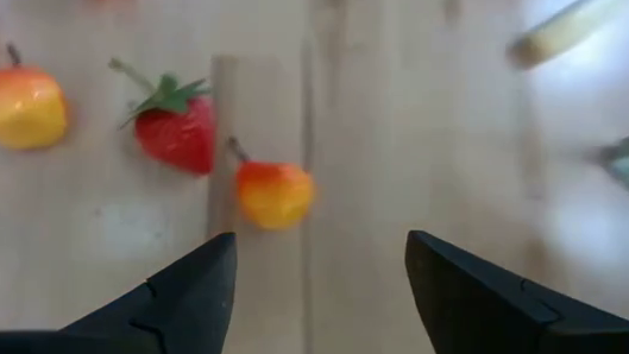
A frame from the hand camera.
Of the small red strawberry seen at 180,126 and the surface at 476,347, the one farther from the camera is the small red strawberry seen at 180,126.
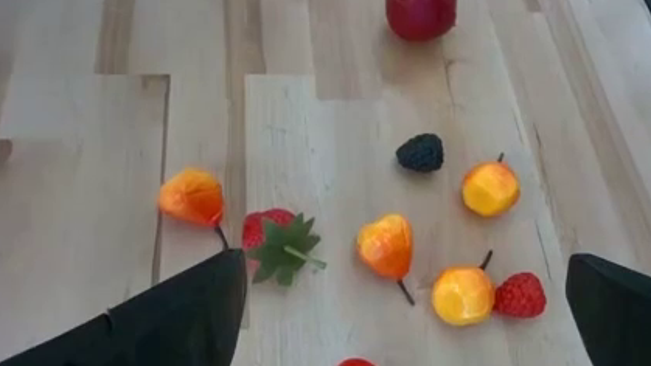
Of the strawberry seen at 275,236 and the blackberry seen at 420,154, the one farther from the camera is the blackberry.
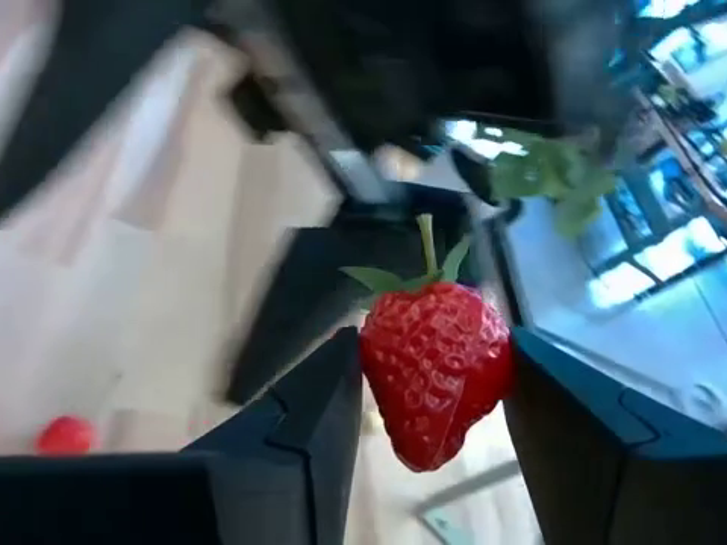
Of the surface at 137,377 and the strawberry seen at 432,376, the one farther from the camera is the surface at 137,377.
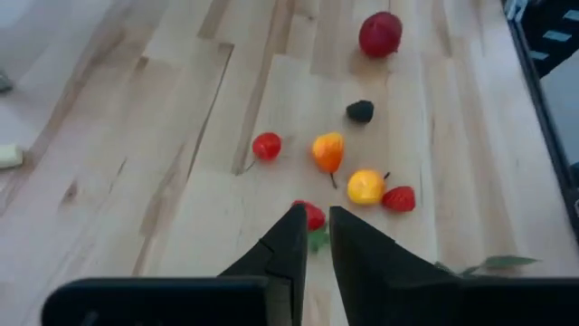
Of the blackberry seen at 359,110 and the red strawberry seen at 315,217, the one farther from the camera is the blackberry.
